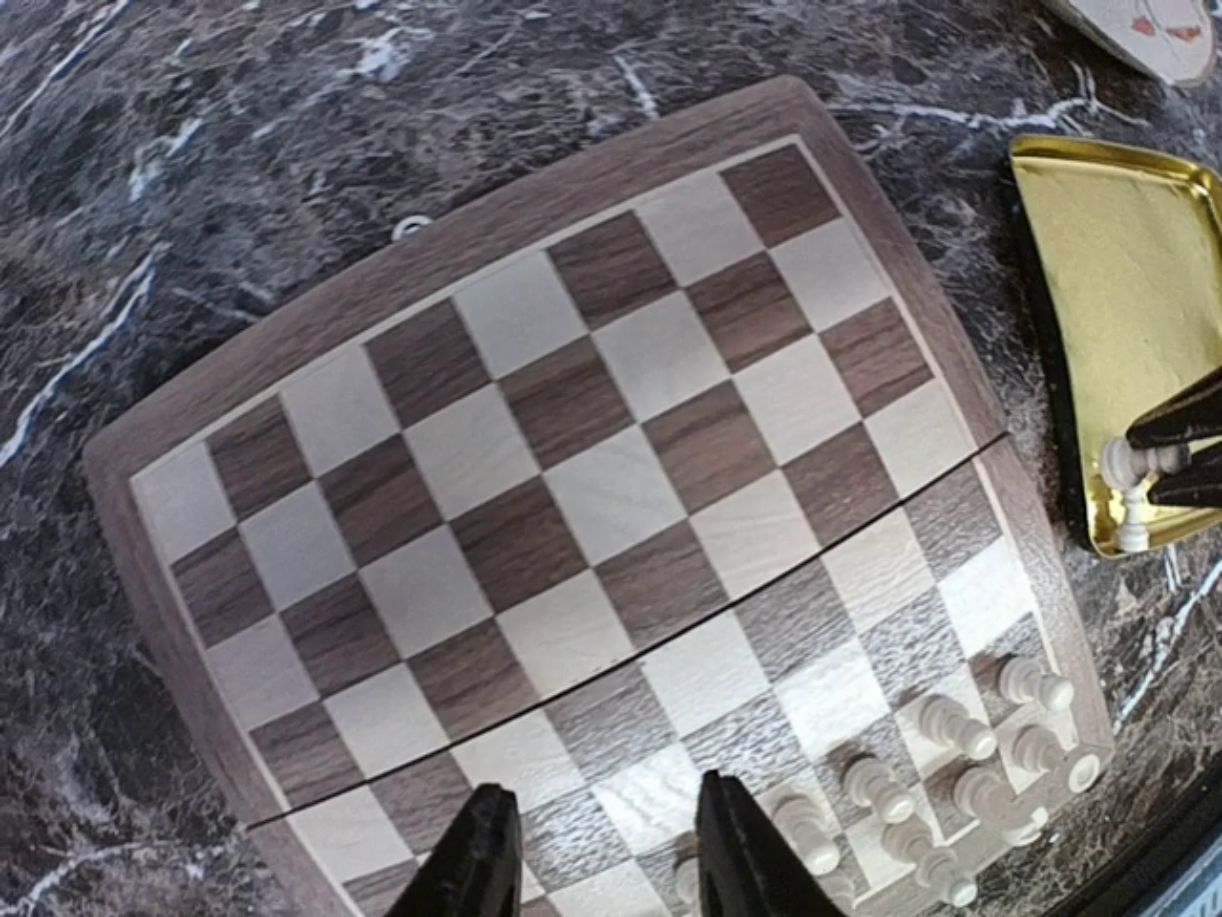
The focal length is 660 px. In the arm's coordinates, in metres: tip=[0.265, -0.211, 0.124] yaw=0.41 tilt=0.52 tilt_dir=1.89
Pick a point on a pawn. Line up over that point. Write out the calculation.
Pawn: pixel (944, 725)
Spot straight below the gripper: (593, 681)
Offset right in the picture ≈ 0.107 m
Offset up in the picture ≈ -0.022 m
Picture right, in the arm's axes = (cos(yaw), sin(yaw)) = (cos(0.41), sin(0.41)) = (0.917, 0.399)
Picture up, in the arm's axes = (-sin(yaw), cos(yaw)) = (-0.399, 0.917)
Move = offset right · picture right + offset up · picture up = 0.107 · (0.917, 0.399) + (-0.022) · (-0.399, 0.917) = (0.107, 0.023) m
Target = tip + move = (0.265, -0.211) + (0.107, 0.023) = (0.372, -0.188) m
Distance to move = √(0.107² + 0.023²) = 0.109 m
Lined up already (within 0.02 m)? 0.109 ≥ 0.02, so no
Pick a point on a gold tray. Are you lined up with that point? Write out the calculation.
Gold tray: pixel (1121, 218)
Spot straight below the gripper: (593, 681)
Offset right in the picture ≈ 0.248 m
Offset up in the picture ≈ 0.171 m
Picture right, in the arm's axes = (cos(yaw), sin(yaw)) = (cos(0.41), sin(0.41)) = (0.917, 0.399)
Picture up, in the arm's axes = (-sin(yaw), cos(yaw)) = (-0.399, 0.917)
Move = offset right · picture right + offset up · picture up = 0.248 · (0.917, 0.399) + 0.171 · (-0.399, 0.917) = (0.159, 0.256) m
Target = tip + move = (0.265, -0.211) + (0.159, 0.256) = (0.424, 0.045) m
Distance to move = √(0.159² + 0.256²) = 0.301 m
Lined up (within 0.02 m)? 0.301 ≥ 0.02, so no
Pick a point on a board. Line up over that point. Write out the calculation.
Board: pixel (621, 488)
Spot straight below the gripper: (593, 681)
Offset right in the picture ≈ 0.010 m
Offset up in the picture ≈ 0.055 m
Picture right, in the arm's axes = (cos(yaw), sin(yaw)) = (cos(0.41), sin(0.41)) = (0.917, 0.399)
Picture up, in the arm's axes = (-sin(yaw), cos(yaw)) = (-0.399, 0.917)
Move = offset right · picture right + offset up · picture up = 0.010 · (0.917, 0.399) + 0.055 · (-0.399, 0.917) = (-0.013, 0.054) m
Target = tip + move = (0.265, -0.211) + (-0.013, 0.054) = (0.252, -0.157) m
Distance to move = √((-0.013)² + 0.054²) = 0.056 m
Lined up already (within 0.02 m)? 0.056 ≥ 0.02, so no
